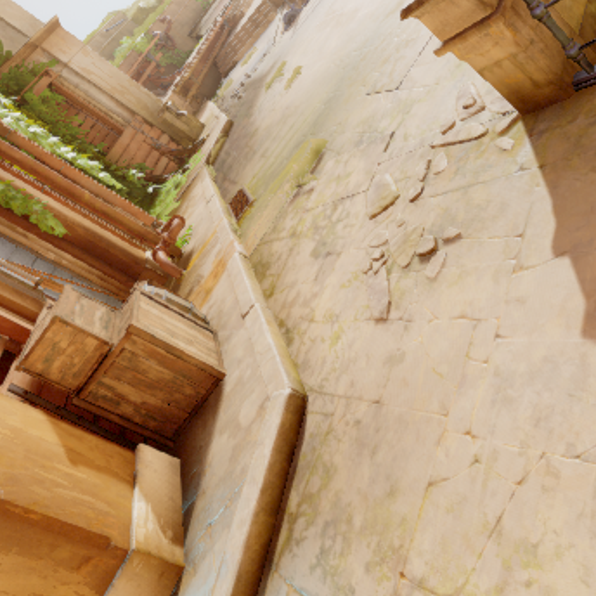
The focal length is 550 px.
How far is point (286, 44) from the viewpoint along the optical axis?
12.9 metres

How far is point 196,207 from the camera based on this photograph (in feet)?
33.4

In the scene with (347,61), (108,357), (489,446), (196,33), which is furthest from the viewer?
(196,33)

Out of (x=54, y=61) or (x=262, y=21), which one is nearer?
(x=54, y=61)

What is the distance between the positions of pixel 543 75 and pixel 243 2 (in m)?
21.5

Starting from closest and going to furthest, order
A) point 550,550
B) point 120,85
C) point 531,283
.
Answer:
point 550,550, point 531,283, point 120,85

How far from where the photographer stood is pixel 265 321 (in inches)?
204

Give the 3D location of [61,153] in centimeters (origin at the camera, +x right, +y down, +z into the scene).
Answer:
(-470, -296, 1102)

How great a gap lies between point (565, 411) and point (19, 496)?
10.8 ft

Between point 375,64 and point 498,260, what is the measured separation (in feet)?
15.1

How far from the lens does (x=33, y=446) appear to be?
4.26 meters

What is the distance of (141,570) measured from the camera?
4.08 metres

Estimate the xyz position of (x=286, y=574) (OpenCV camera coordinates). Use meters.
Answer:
(-0.05, 1.56, 3.55)

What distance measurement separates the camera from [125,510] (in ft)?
14.3

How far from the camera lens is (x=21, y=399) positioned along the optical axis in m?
4.94

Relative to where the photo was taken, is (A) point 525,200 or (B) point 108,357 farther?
(B) point 108,357

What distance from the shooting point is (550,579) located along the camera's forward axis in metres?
2.27

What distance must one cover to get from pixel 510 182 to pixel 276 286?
285cm

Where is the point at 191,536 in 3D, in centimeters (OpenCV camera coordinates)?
(-74, 164, 434)

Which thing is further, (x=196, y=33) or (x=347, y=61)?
(x=196, y=33)

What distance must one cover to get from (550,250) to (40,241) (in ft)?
23.5

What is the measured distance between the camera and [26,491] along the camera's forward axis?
3.91 m

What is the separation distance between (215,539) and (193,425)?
1.39 m
